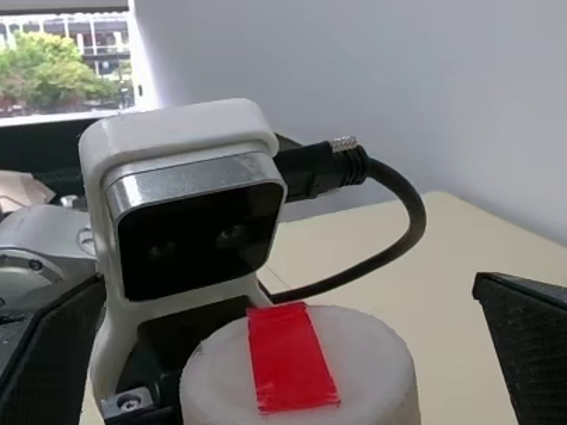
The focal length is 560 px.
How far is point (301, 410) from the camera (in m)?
0.080
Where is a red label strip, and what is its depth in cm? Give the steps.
Position in the image: (292, 376)
Opposite edges: (251, 363), (322, 353)
Apparent size = sqrt((322 - 251)^2 + (363 - 353)^2) = 72 px
Physical size ≈ 1.2 cm
Depth = focal length * physical size / apparent size = 560 * 1.2 / 72 = 9.3 cm
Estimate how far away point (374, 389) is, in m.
0.084
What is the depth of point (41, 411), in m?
0.073
